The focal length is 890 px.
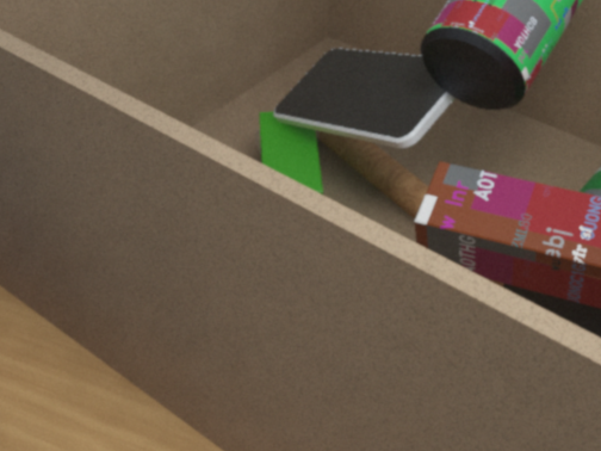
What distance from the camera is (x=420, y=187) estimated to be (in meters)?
0.634

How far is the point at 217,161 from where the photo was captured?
0.352m

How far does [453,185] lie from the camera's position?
47.8 centimetres

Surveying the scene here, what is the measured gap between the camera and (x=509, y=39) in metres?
0.478

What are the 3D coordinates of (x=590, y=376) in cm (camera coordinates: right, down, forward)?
(9.1, 4.7, 28.0)

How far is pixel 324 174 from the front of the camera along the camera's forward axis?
687 mm

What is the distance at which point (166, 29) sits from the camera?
0.664m

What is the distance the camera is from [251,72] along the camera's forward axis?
0.767 meters

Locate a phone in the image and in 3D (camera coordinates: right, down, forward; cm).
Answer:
[366,97], at (4.4, -8.4, 58.5)

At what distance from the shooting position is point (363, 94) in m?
0.590

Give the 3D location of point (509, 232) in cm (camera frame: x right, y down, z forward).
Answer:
(10.7, 0.3, 45.5)

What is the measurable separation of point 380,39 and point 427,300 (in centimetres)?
52.2
